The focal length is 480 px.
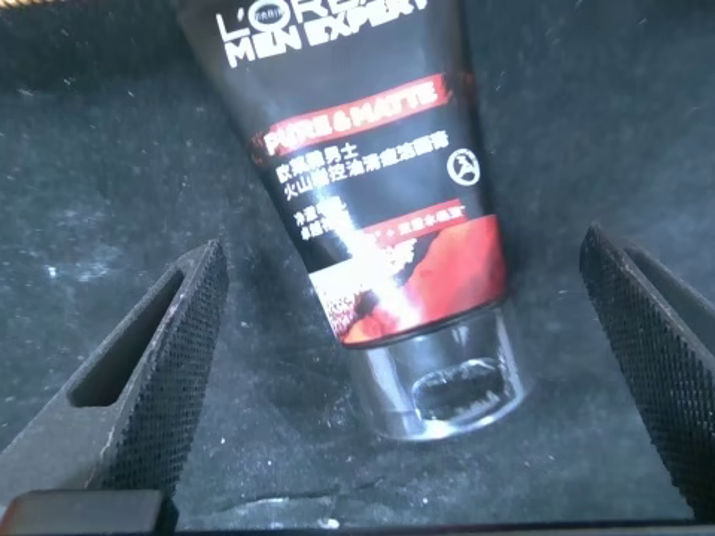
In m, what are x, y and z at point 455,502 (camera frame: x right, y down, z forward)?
(0.037, 0.090, 0.183)

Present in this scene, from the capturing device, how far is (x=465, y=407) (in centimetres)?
11.7

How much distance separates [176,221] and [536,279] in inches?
4.60

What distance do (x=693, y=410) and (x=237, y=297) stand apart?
119mm

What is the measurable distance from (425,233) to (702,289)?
12.3 cm

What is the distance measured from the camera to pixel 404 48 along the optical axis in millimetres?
122

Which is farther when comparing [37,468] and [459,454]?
[459,454]

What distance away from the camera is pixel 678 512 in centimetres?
19.9

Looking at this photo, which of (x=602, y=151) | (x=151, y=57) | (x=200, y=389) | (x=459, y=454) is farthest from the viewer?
(x=459, y=454)

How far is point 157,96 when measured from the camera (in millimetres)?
133

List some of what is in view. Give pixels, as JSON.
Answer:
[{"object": "red band", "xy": [419, 225]}]

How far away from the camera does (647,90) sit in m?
0.148

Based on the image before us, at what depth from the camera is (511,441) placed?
0.178 metres

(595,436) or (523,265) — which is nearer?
(523,265)

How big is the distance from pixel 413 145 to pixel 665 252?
0.352 feet

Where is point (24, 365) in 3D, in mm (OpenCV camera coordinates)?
(-103, 30, 149)

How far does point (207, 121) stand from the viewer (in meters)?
0.136

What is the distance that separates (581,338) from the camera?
0.170 m
